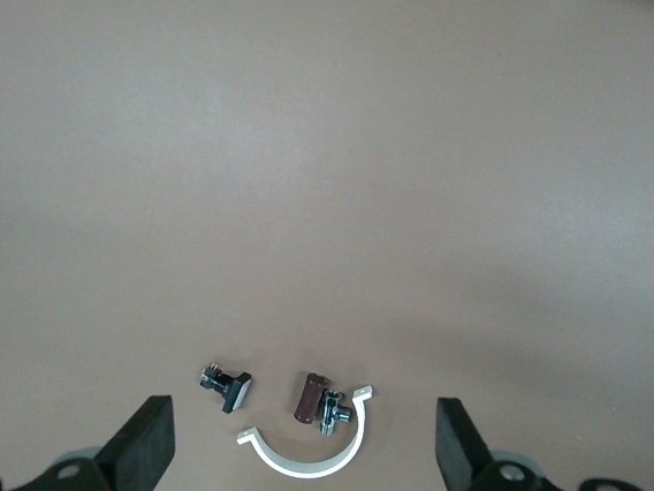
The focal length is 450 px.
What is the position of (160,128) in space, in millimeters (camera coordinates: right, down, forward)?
(-221, -155, 596)

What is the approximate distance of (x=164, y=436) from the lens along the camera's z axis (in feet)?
0.473

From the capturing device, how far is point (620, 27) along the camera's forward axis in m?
0.539

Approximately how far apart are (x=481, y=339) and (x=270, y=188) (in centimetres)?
34.6

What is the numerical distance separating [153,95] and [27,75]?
0.580 feet

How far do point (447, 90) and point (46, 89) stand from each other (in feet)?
1.738

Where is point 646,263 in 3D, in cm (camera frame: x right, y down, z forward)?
(41.1, 2.3, 56.3)

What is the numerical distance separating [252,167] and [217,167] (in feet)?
0.158

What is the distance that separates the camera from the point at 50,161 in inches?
24.11

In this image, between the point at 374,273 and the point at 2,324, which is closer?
the point at 374,273

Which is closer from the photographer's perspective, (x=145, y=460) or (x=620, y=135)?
(x=145, y=460)

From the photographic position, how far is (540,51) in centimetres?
54.9

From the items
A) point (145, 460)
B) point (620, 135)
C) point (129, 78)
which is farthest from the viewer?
point (129, 78)

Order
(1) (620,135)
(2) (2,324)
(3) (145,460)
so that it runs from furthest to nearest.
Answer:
(2) (2,324) > (1) (620,135) > (3) (145,460)

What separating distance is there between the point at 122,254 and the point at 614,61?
68.2 centimetres

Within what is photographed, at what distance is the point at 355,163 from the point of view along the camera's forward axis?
0.580 metres

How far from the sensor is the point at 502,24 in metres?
0.550

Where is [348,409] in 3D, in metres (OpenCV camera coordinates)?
(0.029, 0.223, 0.600)

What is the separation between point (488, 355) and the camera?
23.24 inches

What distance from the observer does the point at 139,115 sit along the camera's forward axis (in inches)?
23.49

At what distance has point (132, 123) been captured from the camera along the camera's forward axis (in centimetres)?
59.8

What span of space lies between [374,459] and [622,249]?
43.2cm

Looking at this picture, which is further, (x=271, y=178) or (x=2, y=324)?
(x=2, y=324)
